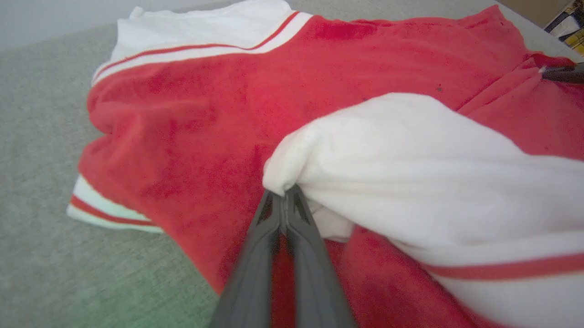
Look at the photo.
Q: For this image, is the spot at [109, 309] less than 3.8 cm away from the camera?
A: No
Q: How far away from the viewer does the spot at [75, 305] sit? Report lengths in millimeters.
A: About 80 mm
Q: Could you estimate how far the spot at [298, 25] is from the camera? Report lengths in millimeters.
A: About 206 mm
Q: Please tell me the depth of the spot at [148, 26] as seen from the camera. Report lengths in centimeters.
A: About 18.7 cm
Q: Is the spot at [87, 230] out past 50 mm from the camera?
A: Yes
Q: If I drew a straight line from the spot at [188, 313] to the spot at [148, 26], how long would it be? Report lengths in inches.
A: About 8.5 in
